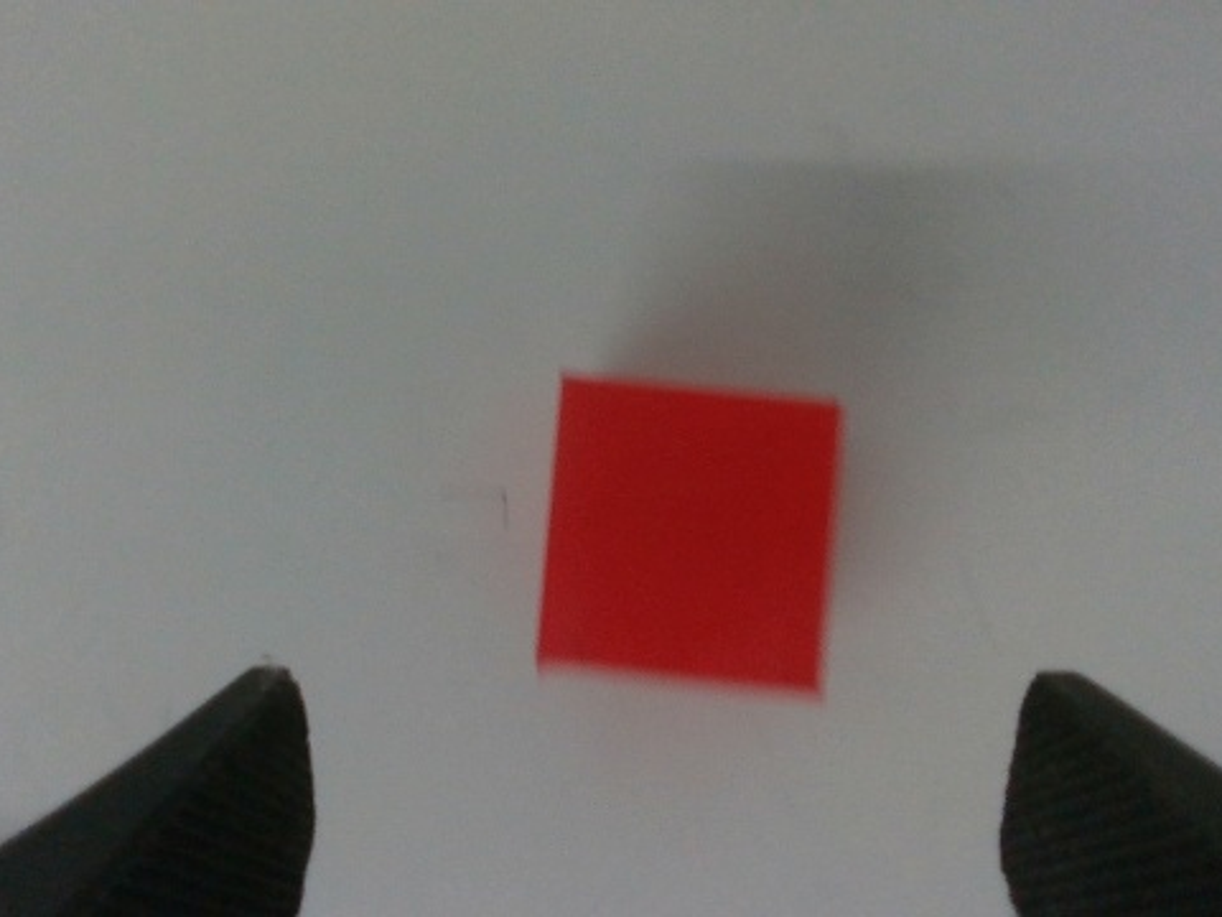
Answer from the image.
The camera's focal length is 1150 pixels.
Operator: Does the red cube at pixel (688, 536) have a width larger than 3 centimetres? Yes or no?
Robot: yes
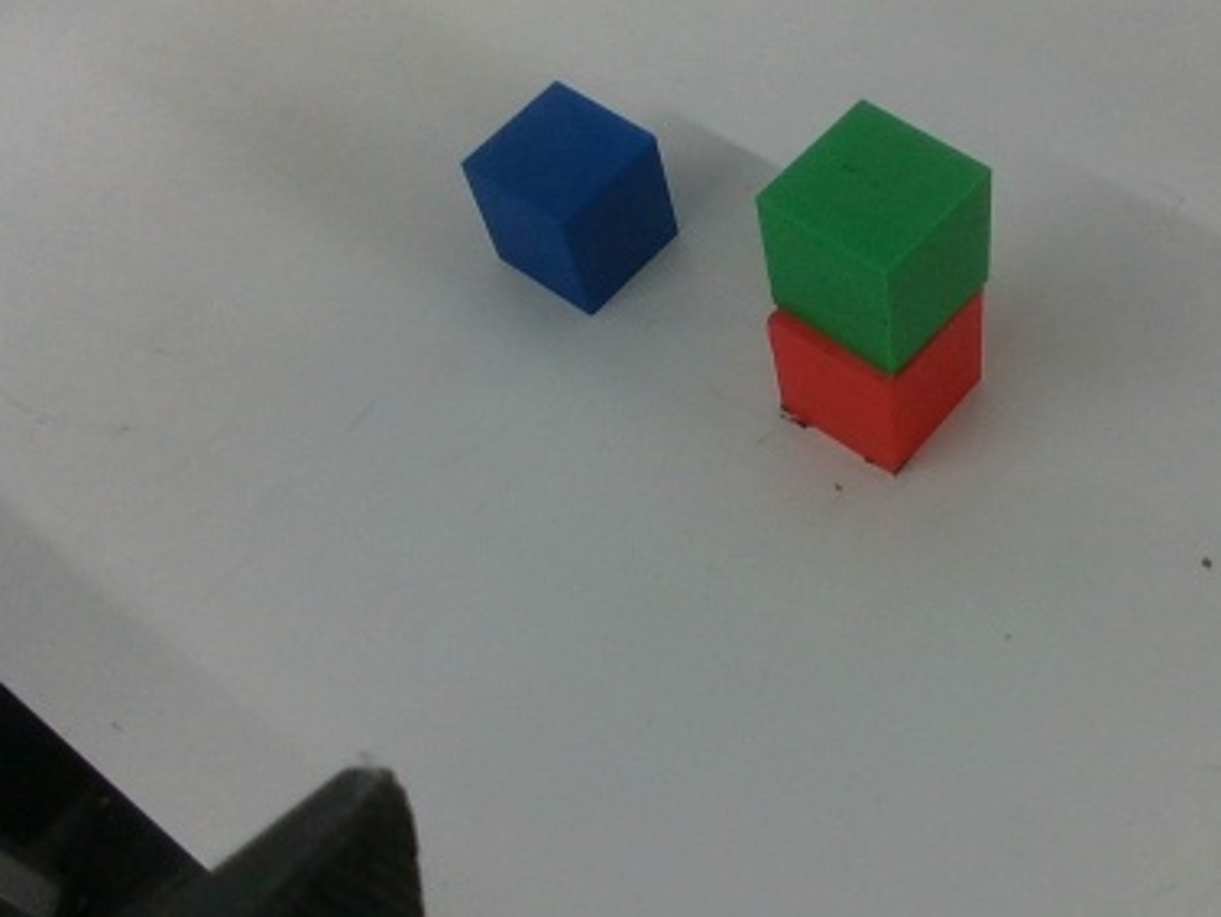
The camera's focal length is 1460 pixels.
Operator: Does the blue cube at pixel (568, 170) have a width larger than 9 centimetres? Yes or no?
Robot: no
